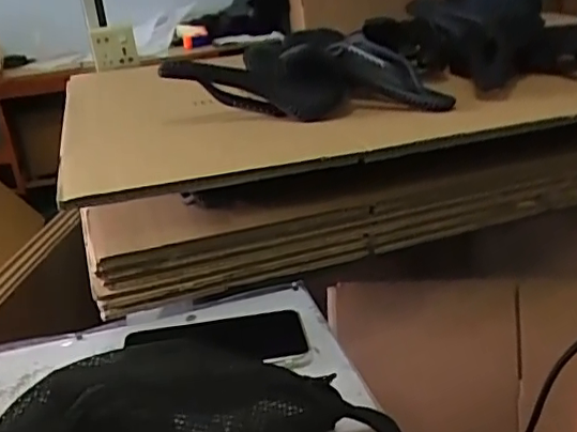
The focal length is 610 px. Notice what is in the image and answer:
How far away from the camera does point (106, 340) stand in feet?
1.909

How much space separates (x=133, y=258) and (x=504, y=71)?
51.0 cm

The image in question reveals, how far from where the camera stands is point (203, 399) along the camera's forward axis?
0.391 metres

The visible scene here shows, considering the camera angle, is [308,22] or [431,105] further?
[308,22]

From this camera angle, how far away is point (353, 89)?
72.7cm

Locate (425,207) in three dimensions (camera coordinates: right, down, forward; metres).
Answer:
(0.152, -0.009, 0.675)

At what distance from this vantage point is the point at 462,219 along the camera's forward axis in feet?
2.270

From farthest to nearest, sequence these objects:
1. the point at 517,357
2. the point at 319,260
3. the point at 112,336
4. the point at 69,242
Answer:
the point at 69,242, the point at 517,357, the point at 319,260, the point at 112,336

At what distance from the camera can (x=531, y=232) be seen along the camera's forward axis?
36.54 inches

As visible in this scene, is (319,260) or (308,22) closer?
(319,260)

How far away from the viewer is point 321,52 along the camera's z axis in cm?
73.9

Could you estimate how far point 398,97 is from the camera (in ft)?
2.470

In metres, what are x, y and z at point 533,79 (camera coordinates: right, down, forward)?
(0.310, -0.173, 0.767)

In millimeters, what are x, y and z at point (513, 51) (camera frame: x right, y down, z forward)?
(290, -212, 784)

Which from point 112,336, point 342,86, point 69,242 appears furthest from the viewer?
point 69,242

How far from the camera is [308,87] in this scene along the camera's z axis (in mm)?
766

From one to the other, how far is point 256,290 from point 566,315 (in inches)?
20.72

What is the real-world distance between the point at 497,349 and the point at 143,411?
660mm

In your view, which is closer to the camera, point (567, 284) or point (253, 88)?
point (253, 88)

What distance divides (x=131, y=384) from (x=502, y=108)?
534 mm

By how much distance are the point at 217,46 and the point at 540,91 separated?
1.781 m

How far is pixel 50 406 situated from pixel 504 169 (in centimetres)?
54.3

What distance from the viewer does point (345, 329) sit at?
3.032ft
